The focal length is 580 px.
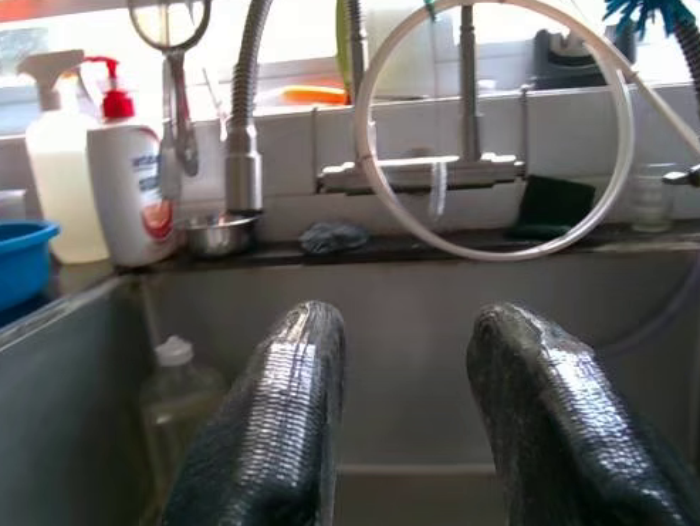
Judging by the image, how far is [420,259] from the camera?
50.7 cm

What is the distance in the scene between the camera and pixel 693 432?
19.89 inches

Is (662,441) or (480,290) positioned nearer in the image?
(662,441)

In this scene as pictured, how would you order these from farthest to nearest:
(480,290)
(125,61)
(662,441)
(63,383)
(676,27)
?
(125,61) → (480,290) → (63,383) → (676,27) → (662,441)

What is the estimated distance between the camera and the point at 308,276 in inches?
21.14

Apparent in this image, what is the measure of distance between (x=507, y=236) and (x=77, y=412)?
0.40 meters

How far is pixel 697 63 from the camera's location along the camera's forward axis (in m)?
0.33

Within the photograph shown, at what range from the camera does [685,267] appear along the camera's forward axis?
471mm

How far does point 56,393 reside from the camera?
43.5 cm

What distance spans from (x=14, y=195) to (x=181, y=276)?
0.20 metres

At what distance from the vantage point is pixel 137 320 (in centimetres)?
54.6

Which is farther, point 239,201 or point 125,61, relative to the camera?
point 125,61

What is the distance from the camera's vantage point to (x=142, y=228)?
0.54 metres

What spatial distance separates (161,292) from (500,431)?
0.52 m

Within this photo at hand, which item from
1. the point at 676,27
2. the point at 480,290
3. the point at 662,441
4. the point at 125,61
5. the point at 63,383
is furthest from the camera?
the point at 125,61

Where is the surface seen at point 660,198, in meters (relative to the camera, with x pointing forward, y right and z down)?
(0.484, 0.275, -0.057)

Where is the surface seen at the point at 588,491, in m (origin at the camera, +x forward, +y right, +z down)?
(0.055, 0.024, 0.023)

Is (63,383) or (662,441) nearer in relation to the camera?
(662,441)

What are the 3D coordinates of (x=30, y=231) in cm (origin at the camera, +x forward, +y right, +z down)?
(51.5, -28.8, -2.9)

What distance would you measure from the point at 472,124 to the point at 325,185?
0.466 ft

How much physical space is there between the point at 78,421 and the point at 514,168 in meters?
0.42

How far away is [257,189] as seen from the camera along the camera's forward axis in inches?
13.46

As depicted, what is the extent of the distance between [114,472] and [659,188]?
1.768 ft
